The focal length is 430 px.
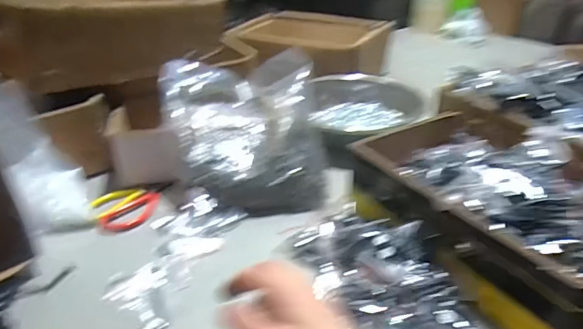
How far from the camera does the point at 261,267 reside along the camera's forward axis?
379mm

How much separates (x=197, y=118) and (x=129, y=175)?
0.446 ft

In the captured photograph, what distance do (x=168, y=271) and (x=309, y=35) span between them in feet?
2.413

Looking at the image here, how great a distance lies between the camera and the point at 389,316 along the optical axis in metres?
0.441

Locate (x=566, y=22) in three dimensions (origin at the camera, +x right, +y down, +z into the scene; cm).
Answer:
(132.6, -68.5, 219.8)

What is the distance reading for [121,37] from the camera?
0.695 metres

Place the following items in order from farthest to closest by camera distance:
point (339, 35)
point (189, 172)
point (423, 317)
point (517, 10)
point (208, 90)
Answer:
point (517, 10)
point (339, 35)
point (208, 90)
point (189, 172)
point (423, 317)

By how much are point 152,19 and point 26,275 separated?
17.64 inches

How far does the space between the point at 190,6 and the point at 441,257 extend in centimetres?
59.0

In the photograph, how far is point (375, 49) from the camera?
3.143ft

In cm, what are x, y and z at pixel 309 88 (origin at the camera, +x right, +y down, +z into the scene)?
(2.8, -12.0, 68.7)

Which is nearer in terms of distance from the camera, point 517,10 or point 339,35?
point 339,35

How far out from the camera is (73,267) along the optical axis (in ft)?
1.707

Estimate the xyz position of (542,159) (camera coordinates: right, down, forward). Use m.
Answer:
(0.294, -0.006, 0.532)

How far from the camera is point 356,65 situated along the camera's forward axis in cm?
92.0

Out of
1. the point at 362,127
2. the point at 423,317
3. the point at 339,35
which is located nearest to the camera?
the point at 423,317

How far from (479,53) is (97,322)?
1.286m

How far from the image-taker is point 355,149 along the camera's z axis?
57.2 cm

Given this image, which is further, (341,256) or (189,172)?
(189,172)

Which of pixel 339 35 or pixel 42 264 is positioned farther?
pixel 339 35

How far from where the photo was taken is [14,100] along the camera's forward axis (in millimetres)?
574

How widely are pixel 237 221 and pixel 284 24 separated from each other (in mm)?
666

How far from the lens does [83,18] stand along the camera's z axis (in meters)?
0.635
